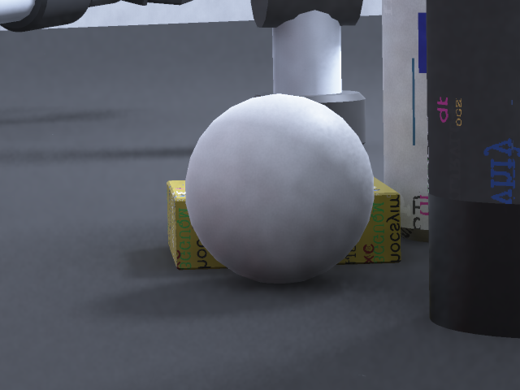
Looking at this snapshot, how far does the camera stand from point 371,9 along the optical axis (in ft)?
17.720

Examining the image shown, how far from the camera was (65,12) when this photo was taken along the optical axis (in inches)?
56.65

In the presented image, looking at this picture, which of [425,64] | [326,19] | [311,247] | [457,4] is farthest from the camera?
[326,19]

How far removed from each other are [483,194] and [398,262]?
159 mm

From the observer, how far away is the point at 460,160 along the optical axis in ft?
1.939

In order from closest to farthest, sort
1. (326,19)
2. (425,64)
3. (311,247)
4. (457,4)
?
1. (457,4)
2. (311,247)
3. (425,64)
4. (326,19)

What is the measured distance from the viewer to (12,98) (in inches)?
72.64

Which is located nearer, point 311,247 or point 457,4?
point 457,4

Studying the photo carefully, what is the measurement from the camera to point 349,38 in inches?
135.25

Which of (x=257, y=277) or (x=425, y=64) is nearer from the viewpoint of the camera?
(x=257, y=277)

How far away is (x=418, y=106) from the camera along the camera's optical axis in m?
0.787

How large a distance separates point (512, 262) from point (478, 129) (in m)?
0.040

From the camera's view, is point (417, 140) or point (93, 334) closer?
point (93, 334)

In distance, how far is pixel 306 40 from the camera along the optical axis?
121.9cm

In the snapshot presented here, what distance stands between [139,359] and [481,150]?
0.119 m

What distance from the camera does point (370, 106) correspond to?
1.633 metres

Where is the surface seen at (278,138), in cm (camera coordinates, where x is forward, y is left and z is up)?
(66.7, -0.6, 1.9)

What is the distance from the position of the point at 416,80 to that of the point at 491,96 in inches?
8.13

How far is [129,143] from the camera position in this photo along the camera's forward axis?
4.306 feet

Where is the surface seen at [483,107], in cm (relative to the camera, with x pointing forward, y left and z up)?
(58.3, -6.6, 2.6)

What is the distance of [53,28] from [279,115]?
13.092ft

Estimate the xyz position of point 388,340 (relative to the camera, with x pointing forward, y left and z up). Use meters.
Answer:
(0.585, -0.038, -0.043)
